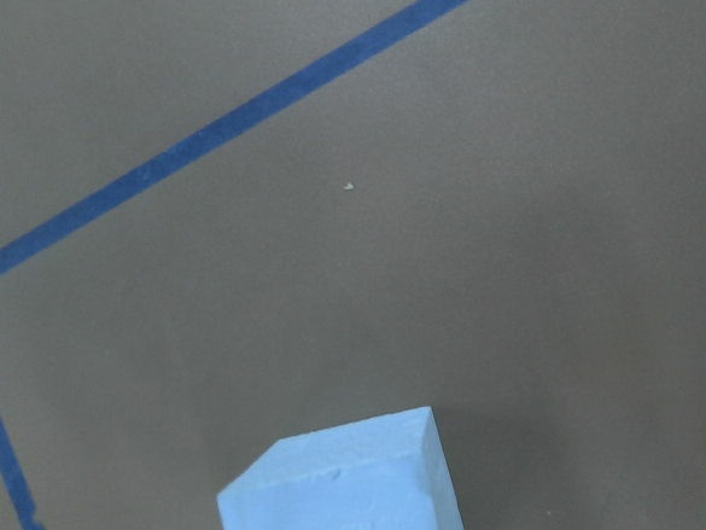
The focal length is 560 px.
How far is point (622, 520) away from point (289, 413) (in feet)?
0.402

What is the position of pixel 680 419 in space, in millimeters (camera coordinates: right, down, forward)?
(111, 53, 191)

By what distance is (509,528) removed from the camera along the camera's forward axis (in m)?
0.198

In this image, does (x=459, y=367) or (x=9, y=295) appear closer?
(x=459, y=367)

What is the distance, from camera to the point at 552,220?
0.201 meters

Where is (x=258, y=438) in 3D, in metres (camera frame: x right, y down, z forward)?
(-0.036, 0.067, 0.214)

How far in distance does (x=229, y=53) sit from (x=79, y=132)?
7.2 centimetres

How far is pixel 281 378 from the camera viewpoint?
8.43 inches

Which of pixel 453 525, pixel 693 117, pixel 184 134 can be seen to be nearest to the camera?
pixel 453 525

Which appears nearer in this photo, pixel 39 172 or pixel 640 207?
pixel 640 207

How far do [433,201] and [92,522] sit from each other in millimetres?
188

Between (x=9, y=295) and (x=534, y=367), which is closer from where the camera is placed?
(x=534, y=367)

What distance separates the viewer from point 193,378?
220 millimetres

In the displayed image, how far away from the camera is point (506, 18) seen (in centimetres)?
20.7

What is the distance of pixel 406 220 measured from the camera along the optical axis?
209mm

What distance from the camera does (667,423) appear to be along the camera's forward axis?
7.54 inches

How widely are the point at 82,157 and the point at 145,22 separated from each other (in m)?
0.062

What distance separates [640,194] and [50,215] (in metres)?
0.231

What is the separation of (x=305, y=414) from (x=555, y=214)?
0.118 m

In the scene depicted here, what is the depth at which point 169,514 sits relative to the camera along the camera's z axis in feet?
0.718

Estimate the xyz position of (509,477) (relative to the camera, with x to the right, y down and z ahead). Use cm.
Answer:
(5.6, 7.6, 19.9)

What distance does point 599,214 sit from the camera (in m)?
0.198

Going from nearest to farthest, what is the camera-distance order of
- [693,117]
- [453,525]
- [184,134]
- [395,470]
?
1. [395,470]
2. [453,525]
3. [693,117]
4. [184,134]
